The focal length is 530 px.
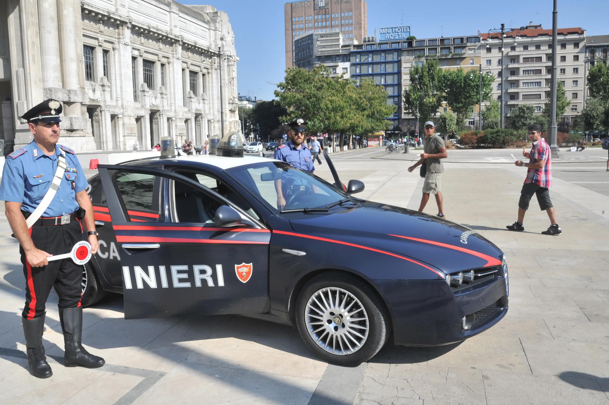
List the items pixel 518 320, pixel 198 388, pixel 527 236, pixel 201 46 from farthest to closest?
pixel 201 46 > pixel 527 236 > pixel 518 320 > pixel 198 388

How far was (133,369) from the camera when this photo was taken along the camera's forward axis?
398cm

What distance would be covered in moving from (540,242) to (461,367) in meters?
4.90

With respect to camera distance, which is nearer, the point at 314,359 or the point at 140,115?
the point at 314,359

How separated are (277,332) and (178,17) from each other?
64564 mm

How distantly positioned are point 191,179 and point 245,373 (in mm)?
1659

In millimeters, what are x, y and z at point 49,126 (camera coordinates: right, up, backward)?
(-1769, 529, -3665)

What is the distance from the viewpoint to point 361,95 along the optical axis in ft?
249

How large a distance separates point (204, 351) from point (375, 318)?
146 cm

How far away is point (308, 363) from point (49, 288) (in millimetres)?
1969

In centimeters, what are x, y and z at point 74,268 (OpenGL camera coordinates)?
(-167, -48, -385)

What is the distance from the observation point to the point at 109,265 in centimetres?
498

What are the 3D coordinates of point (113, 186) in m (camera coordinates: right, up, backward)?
(-1.64, 0.14, -4.56)

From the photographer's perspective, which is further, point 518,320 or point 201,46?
point 201,46

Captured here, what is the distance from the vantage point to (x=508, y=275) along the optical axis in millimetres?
5921

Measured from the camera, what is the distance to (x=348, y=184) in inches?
233

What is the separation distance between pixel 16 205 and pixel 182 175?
1336 millimetres

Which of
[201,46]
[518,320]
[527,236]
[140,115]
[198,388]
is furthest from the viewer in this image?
[201,46]

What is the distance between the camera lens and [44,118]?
3.65 m

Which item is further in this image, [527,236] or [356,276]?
[527,236]

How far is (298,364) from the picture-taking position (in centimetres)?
400

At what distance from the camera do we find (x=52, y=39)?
113 feet

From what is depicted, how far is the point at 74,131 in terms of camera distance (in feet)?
120
